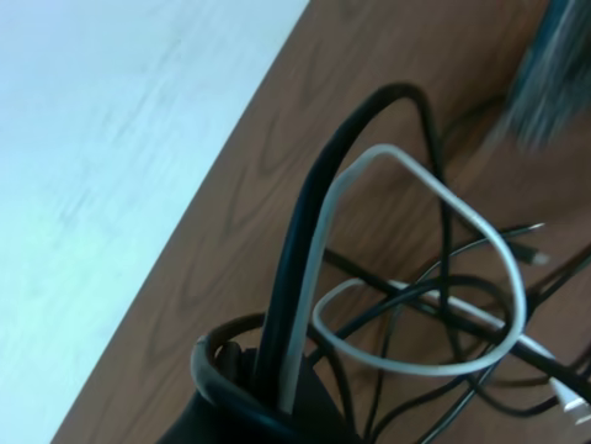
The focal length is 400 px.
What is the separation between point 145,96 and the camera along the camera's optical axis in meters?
0.484

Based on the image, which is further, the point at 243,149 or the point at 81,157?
the point at 243,149

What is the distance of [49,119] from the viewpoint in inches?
16.49

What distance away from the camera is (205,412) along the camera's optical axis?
0.203ft

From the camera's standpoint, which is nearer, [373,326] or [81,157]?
[373,326]

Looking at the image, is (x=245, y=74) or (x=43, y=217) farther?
(x=245, y=74)

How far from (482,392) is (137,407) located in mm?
403

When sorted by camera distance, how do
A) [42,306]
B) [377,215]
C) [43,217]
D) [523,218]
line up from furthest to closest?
1. [42,306]
2. [43,217]
3. [377,215]
4. [523,218]

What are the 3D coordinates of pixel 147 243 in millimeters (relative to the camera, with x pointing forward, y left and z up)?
(559, 213, -31)

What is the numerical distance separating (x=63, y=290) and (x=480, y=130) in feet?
1.697

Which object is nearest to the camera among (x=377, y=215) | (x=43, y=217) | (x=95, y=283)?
(x=377, y=215)

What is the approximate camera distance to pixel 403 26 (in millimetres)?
481

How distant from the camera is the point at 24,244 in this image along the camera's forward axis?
0.445 m

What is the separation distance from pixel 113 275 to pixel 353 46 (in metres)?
0.443

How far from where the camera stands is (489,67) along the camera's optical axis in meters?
0.400

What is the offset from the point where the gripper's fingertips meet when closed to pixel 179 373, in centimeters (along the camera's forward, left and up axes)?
(38.1, 13.3, -15.0)

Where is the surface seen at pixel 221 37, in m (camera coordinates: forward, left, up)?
(0.525, 0.100, 0.245)

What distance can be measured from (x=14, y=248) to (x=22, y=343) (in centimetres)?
13.7

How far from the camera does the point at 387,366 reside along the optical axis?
346 mm

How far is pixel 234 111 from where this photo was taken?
0.581m

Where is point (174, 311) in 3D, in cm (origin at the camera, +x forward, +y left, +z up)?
(51.9, 16.1, -11.8)

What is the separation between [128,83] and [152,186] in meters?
0.137

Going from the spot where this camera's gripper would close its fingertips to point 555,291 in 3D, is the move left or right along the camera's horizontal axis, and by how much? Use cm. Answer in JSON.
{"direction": "right", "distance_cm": 19.7}

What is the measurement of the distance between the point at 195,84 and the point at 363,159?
10.08 inches

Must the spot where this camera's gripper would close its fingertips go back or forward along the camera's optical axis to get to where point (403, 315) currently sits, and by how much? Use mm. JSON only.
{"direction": "forward", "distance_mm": 263}

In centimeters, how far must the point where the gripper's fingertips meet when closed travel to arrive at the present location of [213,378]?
2.5

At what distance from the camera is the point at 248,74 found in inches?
22.61
